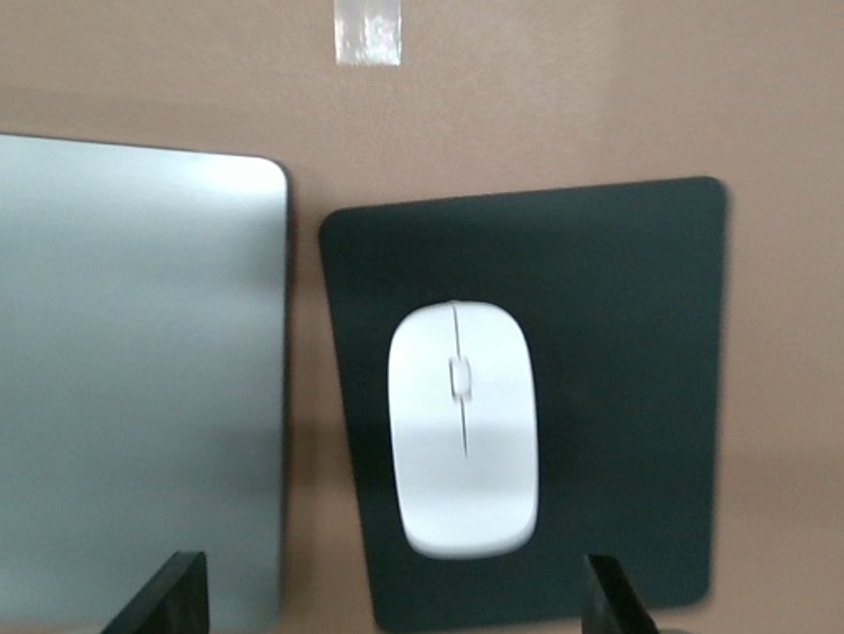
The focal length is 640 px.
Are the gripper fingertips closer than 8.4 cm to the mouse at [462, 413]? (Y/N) N
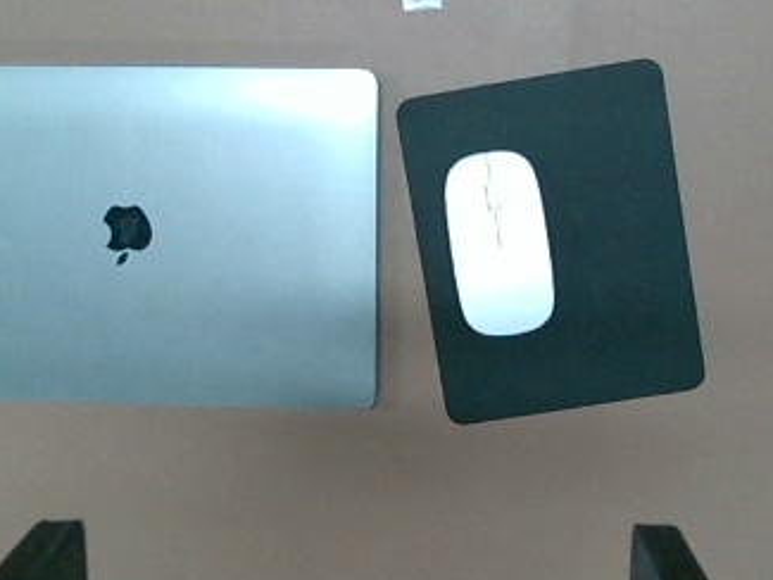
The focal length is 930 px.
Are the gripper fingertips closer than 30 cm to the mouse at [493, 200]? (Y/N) N
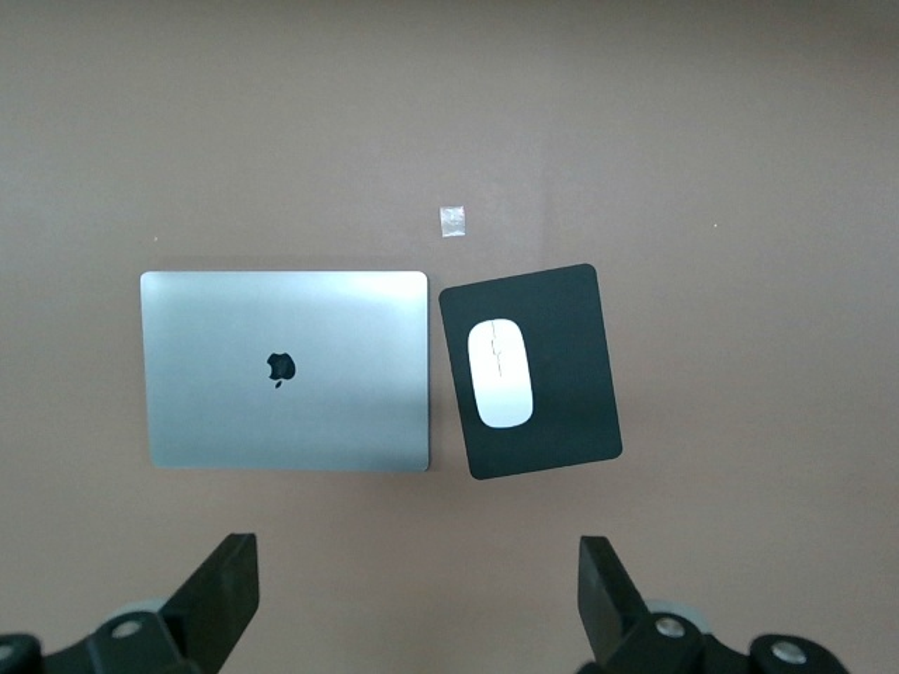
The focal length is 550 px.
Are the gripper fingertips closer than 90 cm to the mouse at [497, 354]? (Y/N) Y
